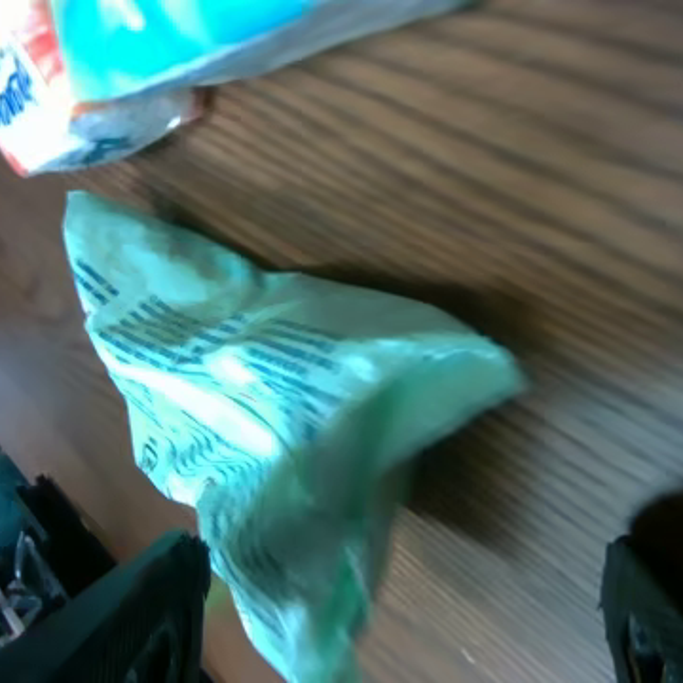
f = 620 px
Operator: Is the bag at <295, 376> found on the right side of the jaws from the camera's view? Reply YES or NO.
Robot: NO
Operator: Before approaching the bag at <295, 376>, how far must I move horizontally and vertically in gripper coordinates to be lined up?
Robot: left 1.7 cm, up 3.0 cm
